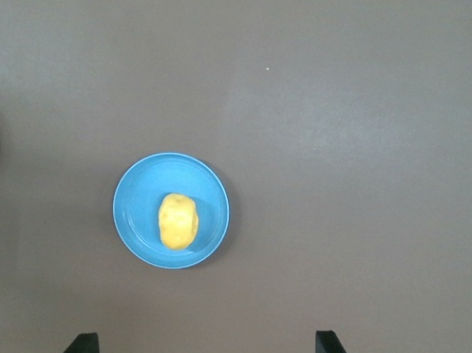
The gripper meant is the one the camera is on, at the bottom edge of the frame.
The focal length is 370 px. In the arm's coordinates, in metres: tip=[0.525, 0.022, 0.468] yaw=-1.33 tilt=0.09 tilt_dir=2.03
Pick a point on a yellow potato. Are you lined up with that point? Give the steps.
Yellow potato: pixel (178, 216)
Spot straight below the gripper: (248, 201)
Gap right in the picture ≈ -0.109 m
Gap up in the picture ≈ -0.016 m
Picture right, in the arm's axes = (cos(yaw), sin(yaw)) = (cos(-1.33), sin(-1.33)) = (0.238, -0.971)
Picture up, in the arm's axes = (-sin(yaw), cos(yaw)) = (0.971, 0.238)
Move = gap right × picture right + gap up × picture up = -0.109 × (0.238, -0.971) + (-0.016) × (0.971, 0.238) = (-0.041, 0.102) m
Target = tip + move = (0.525, 0.022) + (-0.041, 0.102) = (0.484, 0.124) m
Distance to move = √((-0.041)² + 0.102²) = 0.110 m
Lined up (within 0.02 m)? 0.110 ≥ 0.02, so no
